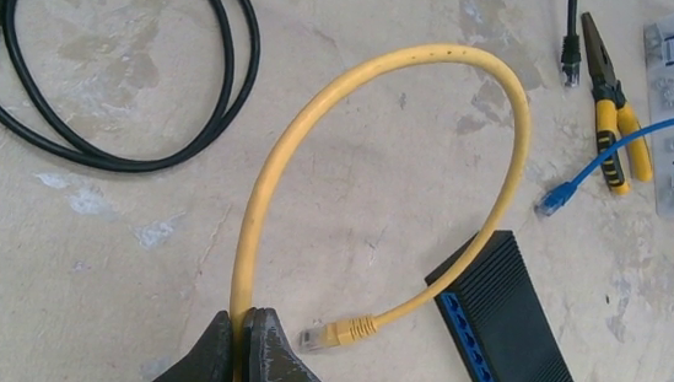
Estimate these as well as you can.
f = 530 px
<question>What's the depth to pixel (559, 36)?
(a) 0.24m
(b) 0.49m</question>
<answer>b</answer>
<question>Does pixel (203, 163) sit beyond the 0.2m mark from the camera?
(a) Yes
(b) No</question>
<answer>a</answer>
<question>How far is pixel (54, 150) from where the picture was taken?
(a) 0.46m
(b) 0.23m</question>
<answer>b</answer>
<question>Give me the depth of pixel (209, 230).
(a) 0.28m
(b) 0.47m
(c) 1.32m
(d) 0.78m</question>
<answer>a</answer>
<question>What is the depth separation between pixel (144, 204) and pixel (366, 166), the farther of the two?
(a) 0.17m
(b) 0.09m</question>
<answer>b</answer>
